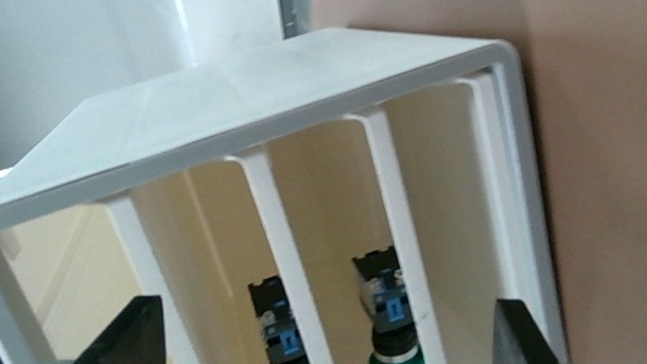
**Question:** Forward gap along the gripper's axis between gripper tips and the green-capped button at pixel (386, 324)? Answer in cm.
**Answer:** about 17.5 centimeters

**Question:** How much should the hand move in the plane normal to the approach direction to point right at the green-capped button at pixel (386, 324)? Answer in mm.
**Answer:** 24 millimeters right / 81 millimeters down

